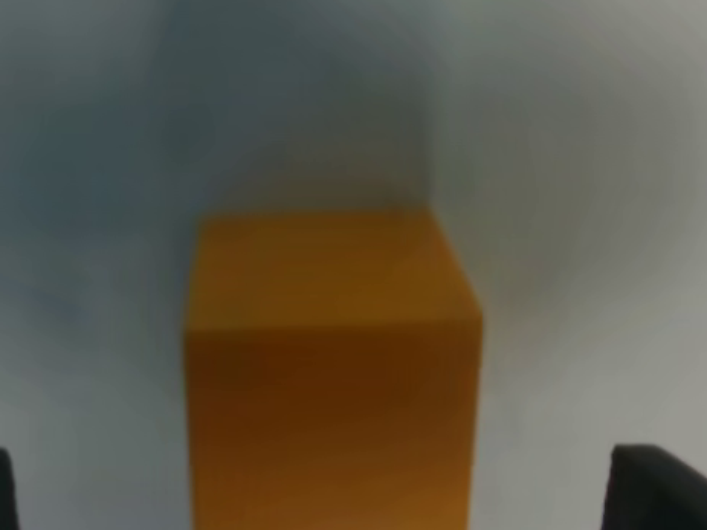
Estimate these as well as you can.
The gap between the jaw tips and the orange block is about 0.022 m.
